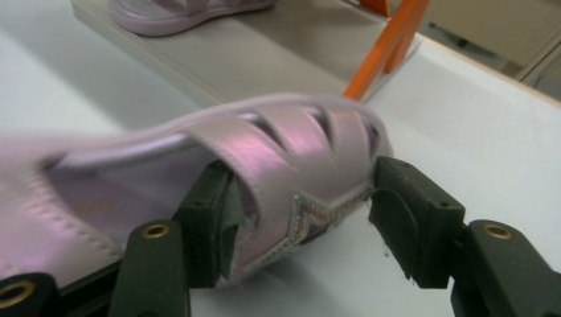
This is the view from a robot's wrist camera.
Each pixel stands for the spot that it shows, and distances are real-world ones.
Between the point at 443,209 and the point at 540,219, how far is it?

about 18.7 centimetres

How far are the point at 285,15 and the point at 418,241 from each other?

about 27.6 centimetres

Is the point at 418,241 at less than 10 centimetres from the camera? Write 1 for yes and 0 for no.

1

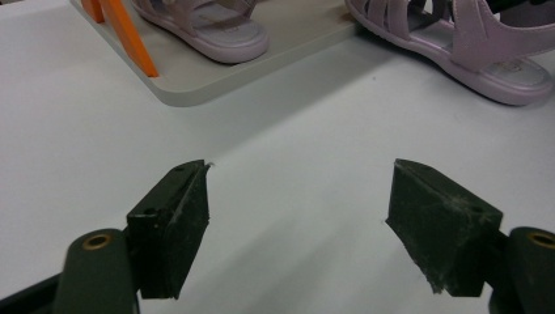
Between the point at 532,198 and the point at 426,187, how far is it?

about 12.1 centimetres

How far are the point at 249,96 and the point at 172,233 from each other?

about 14.8 centimetres

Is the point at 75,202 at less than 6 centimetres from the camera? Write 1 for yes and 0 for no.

0

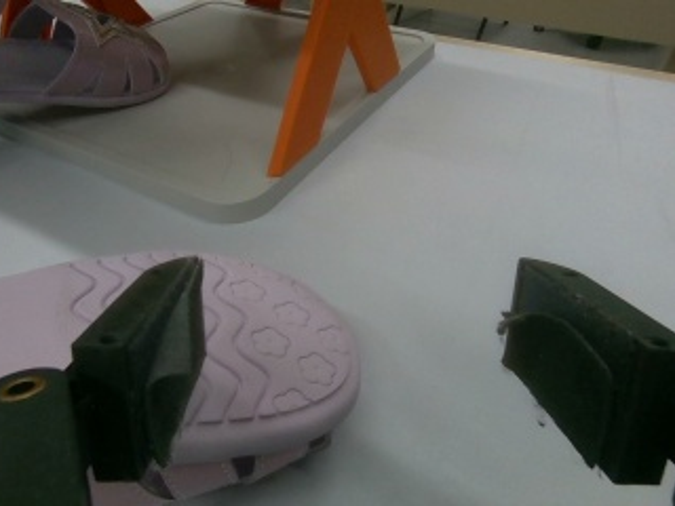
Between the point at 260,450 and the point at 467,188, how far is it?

about 17.7 centimetres

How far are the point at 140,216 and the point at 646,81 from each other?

about 35.2 centimetres

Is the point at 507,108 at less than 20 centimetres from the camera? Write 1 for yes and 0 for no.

0

